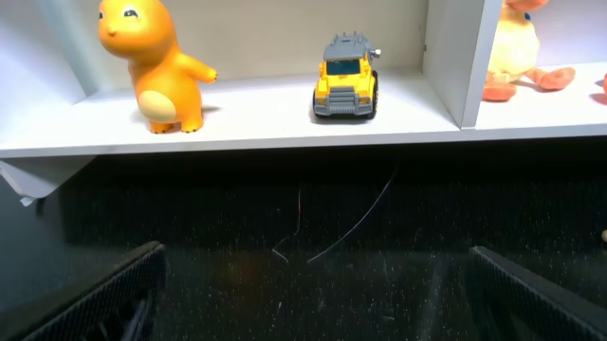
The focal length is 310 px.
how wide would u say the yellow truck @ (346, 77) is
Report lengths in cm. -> 5.7 cm
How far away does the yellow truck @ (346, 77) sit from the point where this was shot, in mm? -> 289 mm
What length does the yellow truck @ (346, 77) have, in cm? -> 8.2 cm
